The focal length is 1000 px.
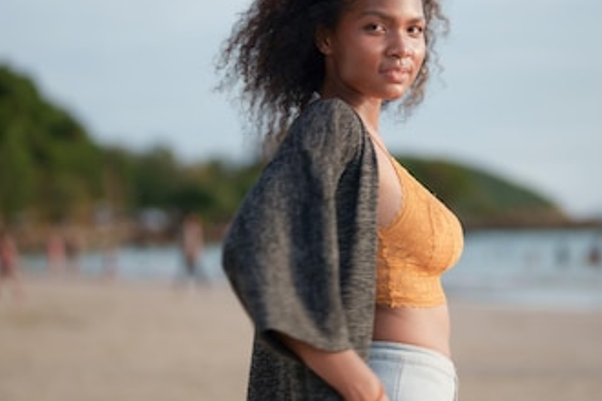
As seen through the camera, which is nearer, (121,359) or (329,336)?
(329,336)

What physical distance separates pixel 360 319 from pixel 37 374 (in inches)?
413

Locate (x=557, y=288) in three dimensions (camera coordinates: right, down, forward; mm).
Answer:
(8607, 2968, 33187)

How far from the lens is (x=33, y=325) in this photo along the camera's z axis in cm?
1837

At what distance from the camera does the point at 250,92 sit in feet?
7.85

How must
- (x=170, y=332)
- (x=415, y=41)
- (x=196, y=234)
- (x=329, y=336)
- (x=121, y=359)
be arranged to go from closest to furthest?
(x=329, y=336) → (x=415, y=41) → (x=121, y=359) → (x=170, y=332) → (x=196, y=234)

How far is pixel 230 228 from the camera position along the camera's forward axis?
73.4 inches

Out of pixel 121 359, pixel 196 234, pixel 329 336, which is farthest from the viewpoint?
pixel 196 234

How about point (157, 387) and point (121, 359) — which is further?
point (121, 359)

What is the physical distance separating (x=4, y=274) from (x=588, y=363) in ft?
51.2

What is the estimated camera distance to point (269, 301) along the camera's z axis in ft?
5.92

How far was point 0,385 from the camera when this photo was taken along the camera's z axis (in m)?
10.8

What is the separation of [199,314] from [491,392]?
40.1 feet

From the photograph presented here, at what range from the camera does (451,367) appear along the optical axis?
85.1 inches

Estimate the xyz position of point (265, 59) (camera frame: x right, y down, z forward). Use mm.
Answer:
(-82, -328, 2308)

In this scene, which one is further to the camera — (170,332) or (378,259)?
(170,332)

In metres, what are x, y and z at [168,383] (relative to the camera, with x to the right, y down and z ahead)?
(-1.48, 2.05, 11.21)

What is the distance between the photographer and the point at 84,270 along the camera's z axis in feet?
168

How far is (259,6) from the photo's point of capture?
2.32 m

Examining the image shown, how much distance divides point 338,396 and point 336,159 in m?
0.46

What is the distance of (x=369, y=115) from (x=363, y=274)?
1.44ft

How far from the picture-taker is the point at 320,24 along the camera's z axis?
2.22m

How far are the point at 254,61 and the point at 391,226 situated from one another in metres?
0.57
